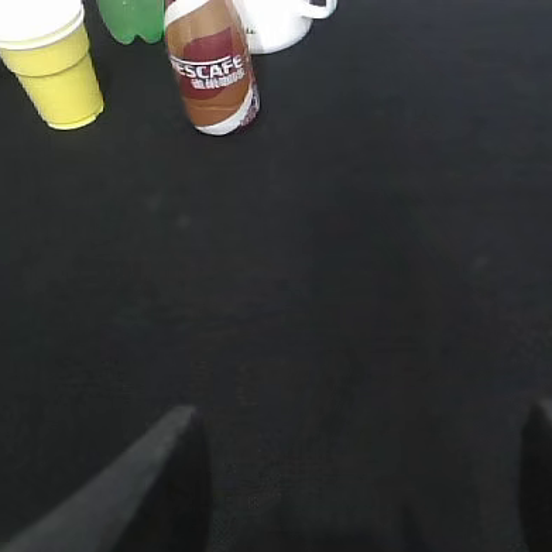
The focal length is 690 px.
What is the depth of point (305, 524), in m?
0.333
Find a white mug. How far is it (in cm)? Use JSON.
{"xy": [276, 24], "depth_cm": 53.8}
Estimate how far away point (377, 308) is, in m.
0.401
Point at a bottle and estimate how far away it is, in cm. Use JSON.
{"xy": [204, 28], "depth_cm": 43.1}
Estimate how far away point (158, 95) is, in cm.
52.1
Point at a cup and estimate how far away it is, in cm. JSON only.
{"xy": [40, 38], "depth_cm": 44.4}
